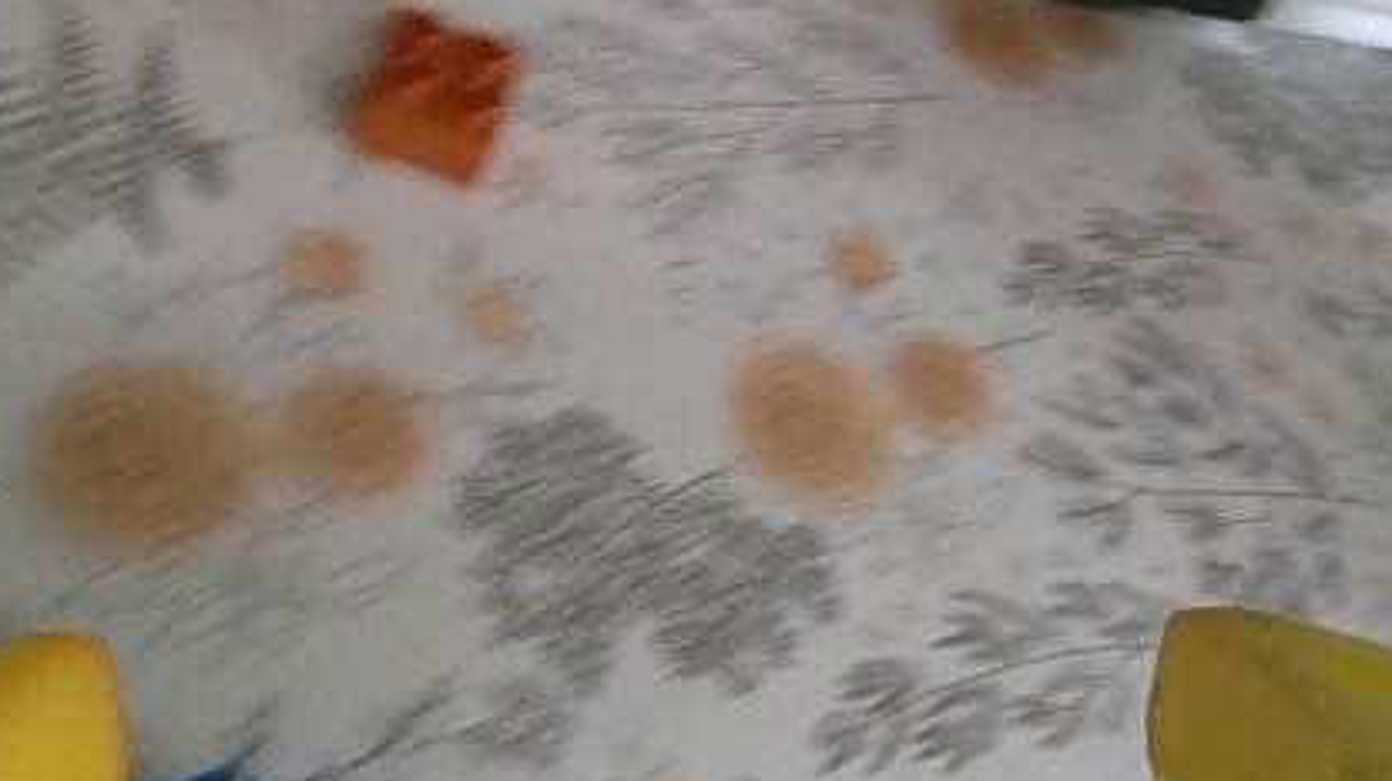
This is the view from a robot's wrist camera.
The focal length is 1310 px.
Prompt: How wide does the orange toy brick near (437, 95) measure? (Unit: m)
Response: 0.030m

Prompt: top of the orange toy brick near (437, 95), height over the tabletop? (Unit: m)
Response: 0.024m

